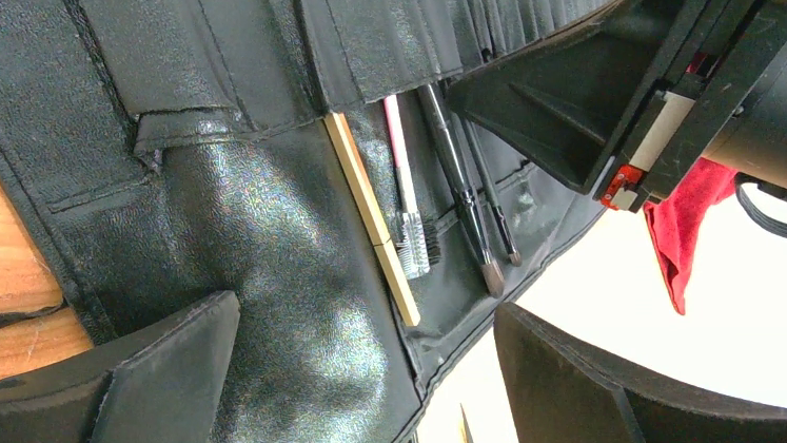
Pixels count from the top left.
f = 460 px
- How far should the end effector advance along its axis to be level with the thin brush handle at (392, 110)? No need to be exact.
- The thin brush handle at (392, 110): 0.09 m.
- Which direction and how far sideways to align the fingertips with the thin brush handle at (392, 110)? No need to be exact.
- Best guess: 0.01 m right.
